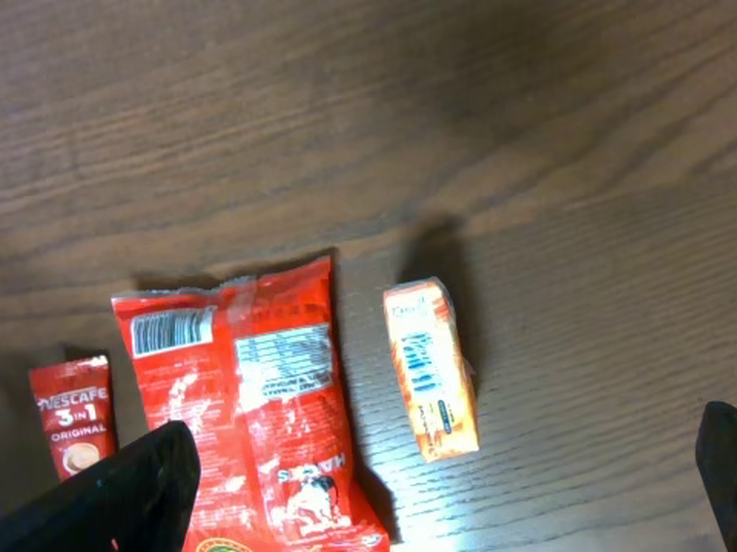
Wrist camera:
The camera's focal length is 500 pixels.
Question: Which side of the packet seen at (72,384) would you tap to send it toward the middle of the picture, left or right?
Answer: Left.

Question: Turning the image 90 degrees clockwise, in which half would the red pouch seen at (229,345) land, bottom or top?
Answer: Top.

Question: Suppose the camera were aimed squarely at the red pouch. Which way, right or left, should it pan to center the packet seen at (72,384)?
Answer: Left.

